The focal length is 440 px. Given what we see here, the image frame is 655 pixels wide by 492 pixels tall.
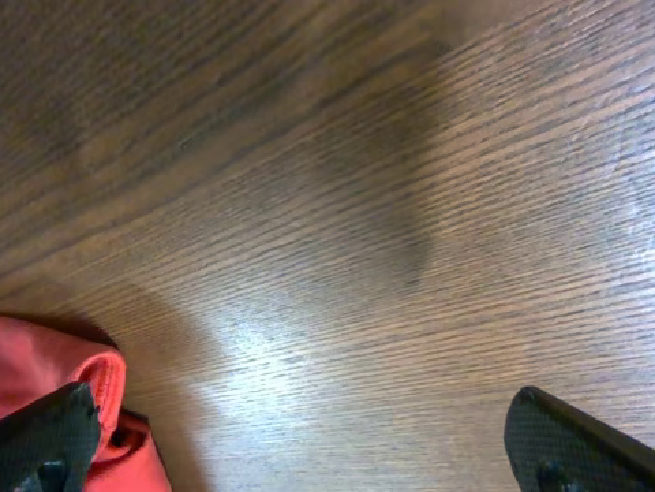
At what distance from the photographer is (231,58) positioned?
11.3cm

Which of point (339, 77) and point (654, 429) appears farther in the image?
point (654, 429)

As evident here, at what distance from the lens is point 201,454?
217 mm

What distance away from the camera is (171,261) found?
0.15m

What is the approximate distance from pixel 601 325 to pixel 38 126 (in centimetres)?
18.2

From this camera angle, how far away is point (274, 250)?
0.14 metres

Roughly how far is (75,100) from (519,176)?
0.13 meters

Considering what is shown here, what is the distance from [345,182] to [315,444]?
121 millimetres

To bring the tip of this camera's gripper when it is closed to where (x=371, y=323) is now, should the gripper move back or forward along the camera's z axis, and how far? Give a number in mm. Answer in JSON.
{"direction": "forward", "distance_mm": 50}

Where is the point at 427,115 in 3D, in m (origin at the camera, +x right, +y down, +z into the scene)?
(0.024, -0.031, 0.108)

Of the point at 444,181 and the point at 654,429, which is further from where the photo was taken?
the point at 654,429

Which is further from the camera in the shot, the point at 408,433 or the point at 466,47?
the point at 408,433

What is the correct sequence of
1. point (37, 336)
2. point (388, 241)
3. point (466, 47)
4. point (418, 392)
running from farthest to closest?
point (37, 336) → point (418, 392) → point (388, 241) → point (466, 47)

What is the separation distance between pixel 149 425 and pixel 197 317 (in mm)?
90

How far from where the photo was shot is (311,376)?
166 mm

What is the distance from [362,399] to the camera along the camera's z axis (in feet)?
0.54

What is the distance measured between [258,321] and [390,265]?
0.06 metres

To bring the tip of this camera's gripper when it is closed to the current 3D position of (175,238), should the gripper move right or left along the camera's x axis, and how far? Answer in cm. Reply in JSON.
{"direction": "left", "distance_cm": 4.7}

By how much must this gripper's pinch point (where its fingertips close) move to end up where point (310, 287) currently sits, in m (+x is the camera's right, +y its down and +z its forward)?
(0.000, -0.021, 0.050)

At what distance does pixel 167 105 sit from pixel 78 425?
86 mm

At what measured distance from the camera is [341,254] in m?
0.14

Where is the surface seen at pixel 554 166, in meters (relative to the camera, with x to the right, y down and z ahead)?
(0.053, -0.019, 0.107)

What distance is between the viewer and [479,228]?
11.9 centimetres

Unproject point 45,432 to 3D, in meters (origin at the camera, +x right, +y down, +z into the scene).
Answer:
(-0.049, 0.032, 0.073)

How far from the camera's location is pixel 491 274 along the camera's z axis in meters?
0.12

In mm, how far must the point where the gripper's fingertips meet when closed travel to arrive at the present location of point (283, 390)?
84

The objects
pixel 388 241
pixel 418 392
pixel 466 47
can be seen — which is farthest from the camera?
pixel 418 392
